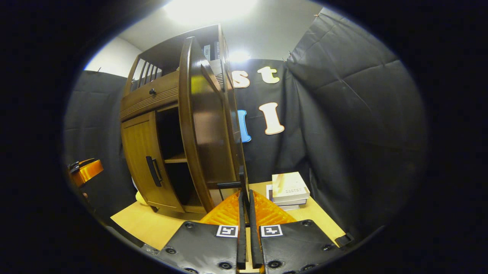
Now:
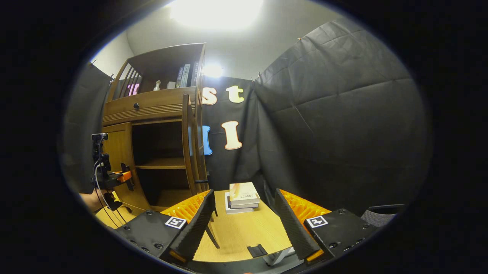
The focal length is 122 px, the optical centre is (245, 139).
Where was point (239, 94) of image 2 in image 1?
[273, 74]
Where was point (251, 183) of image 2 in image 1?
[297, 174]
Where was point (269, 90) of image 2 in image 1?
[306, 66]
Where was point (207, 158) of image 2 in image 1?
[246, 146]
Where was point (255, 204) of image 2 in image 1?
[303, 200]
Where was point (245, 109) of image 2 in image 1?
[283, 90]
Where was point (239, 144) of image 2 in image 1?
[281, 128]
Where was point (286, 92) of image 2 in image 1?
[326, 65]
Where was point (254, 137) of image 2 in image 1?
[296, 119]
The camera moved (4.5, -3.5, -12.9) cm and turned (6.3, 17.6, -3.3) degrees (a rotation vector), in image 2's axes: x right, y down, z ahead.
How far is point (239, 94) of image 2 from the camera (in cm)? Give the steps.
In image 1: (273, 74)
Lens distortion: too large to triangulate
Depth ≈ 134.7 cm
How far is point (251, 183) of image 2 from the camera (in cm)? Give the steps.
In image 1: (297, 174)
Lens distortion: too large to triangulate
Depth ≈ 83.3 cm
